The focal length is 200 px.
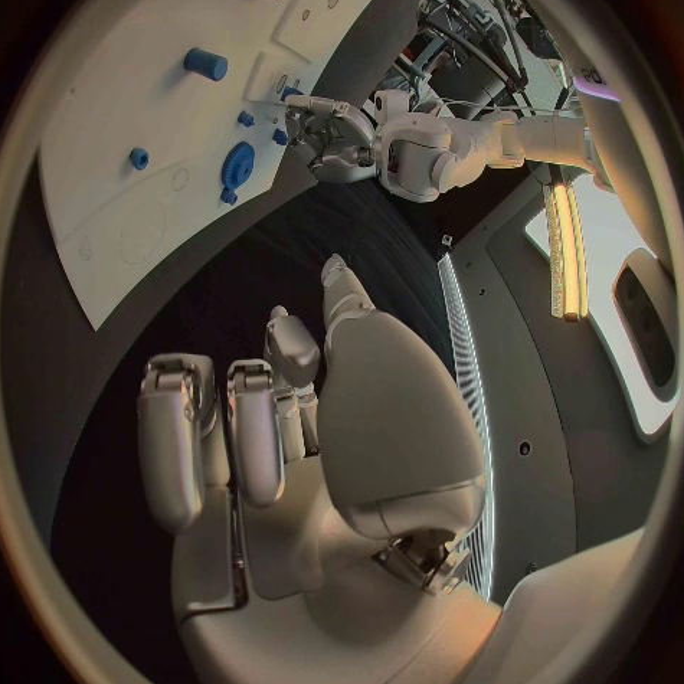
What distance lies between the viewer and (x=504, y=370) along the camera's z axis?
3.960ft

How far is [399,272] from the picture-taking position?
1501 mm

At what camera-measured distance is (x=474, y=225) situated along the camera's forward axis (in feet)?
7.282

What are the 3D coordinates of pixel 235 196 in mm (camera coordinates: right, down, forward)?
(-165, -183, 243)

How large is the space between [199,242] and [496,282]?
2.293 m

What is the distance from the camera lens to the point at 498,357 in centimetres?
129.5

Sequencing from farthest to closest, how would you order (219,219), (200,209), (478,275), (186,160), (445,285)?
(445,285), (478,275), (219,219), (200,209), (186,160)

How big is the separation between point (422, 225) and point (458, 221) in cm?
53.9

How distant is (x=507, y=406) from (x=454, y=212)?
2.204m

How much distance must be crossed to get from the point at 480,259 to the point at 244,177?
8.368 ft

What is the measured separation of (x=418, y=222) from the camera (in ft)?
8.131

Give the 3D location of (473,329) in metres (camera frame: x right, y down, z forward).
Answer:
(1.289, -0.101, 1.660)

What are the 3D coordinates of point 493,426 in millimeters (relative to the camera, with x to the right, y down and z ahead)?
(1089, 487, 1101)

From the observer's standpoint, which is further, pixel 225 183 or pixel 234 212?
pixel 234 212

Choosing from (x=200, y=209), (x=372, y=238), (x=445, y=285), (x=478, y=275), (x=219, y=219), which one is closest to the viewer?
(x=200, y=209)

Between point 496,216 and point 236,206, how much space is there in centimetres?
296.2

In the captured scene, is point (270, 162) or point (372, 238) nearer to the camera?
point (270, 162)

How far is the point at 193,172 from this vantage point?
0.153 metres

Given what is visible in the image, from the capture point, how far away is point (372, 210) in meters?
1.698

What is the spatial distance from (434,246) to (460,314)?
1.154 metres

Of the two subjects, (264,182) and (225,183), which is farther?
(264,182)

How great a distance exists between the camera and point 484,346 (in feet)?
4.819

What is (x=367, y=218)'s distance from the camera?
1.543m
